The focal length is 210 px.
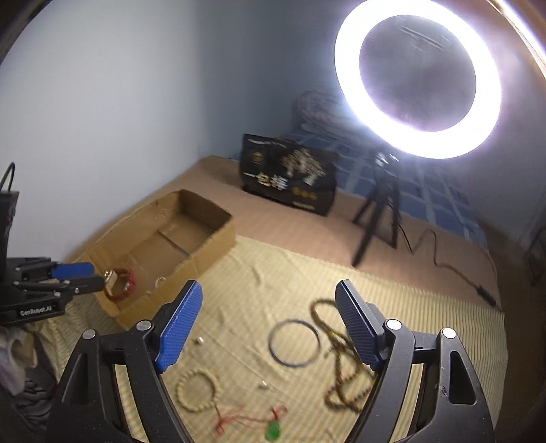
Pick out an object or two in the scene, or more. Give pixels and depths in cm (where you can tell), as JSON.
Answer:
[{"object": "open cardboard box", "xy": [212, 252], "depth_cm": 32.4}, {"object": "long brown bead necklace", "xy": [345, 371]}, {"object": "black printed bag", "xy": [288, 177], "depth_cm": 45.8}, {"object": "ring light", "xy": [418, 78]}, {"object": "red bracelet", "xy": [122, 285]}, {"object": "dark bangle", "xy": [293, 342]}]

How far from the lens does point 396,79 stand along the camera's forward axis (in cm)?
20.4

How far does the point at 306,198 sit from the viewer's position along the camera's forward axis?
1.487ft

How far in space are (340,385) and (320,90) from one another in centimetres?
113.9

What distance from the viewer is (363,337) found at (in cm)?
6.7

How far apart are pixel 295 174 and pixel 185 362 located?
40.8 cm

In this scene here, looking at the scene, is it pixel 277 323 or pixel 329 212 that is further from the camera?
pixel 329 212

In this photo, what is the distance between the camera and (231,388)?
0.20 meters

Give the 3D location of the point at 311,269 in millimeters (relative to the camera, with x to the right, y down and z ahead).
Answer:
(71, 72, 345)

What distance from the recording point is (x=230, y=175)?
1.964ft

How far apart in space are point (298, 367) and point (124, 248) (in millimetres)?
366

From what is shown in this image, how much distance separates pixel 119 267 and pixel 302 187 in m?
0.41

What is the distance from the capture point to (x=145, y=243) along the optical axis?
370mm

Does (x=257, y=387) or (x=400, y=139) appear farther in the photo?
(x=400, y=139)

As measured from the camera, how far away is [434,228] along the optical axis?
43.4 centimetres

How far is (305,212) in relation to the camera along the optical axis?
47.5cm

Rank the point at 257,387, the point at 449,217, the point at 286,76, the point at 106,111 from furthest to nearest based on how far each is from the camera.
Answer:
1. the point at 286,76
2. the point at 449,217
3. the point at 106,111
4. the point at 257,387

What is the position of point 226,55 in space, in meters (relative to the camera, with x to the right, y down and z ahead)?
(-0.143, -0.579, 0.524)
